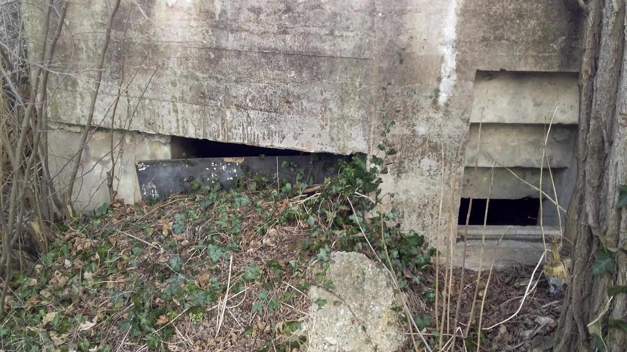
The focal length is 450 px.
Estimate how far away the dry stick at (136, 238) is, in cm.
363.2
